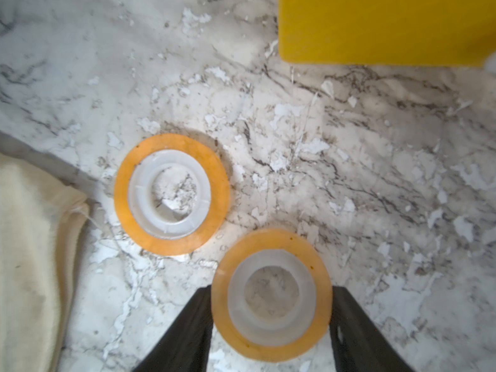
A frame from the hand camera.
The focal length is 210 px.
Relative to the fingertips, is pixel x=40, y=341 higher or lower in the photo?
lower

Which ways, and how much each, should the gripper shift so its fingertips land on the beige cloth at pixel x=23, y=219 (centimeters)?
11.0 to the left, 3.1 up, 1.4 forward

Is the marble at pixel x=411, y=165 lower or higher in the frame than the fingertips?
higher

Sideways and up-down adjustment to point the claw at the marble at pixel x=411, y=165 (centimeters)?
7.0 to the right, 4.8 up

